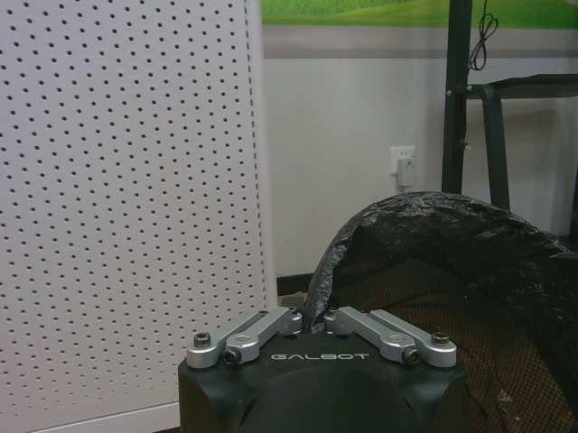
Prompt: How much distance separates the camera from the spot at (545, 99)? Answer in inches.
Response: The estimated depth of the spot at (545, 99) from the camera is 45.6 inches.

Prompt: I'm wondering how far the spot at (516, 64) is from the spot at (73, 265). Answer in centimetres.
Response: The vector from the spot at (73, 265) to the spot at (516, 64) has a length of 131.5 centimetres.

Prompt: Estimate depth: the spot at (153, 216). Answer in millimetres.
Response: From the viewpoint of this photo, the spot at (153, 216) is 456 millimetres away.

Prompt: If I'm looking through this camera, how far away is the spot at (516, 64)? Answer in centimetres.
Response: The distance between the lens and the spot at (516, 64) is 110.9 centimetres.

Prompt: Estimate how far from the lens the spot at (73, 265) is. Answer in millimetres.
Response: From the lens, the spot at (73, 265) is about 444 millimetres away.

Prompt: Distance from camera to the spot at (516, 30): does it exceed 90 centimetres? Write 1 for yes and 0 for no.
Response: 1

